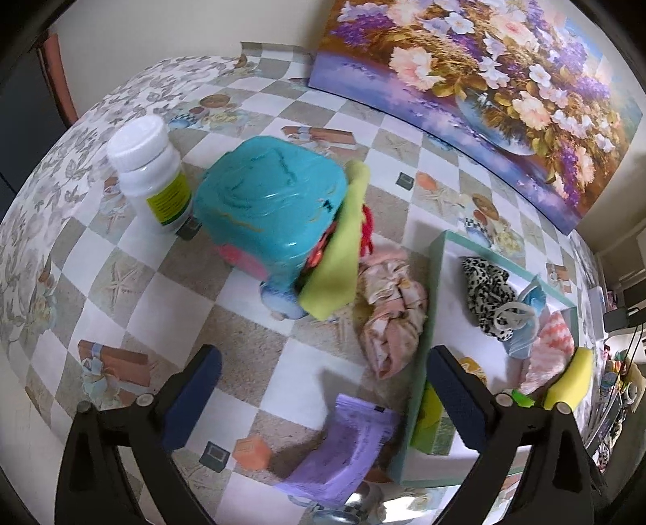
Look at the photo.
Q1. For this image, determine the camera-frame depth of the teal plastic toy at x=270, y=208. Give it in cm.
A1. About 13 cm.

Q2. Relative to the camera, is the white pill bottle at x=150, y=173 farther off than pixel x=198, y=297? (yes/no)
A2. No.

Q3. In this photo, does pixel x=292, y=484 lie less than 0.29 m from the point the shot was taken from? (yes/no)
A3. Yes.

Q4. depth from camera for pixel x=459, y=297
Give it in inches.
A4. About 9 in.

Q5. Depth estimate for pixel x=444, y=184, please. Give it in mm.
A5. About 291 mm.

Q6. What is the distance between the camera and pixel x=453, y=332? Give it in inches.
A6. About 8 in.

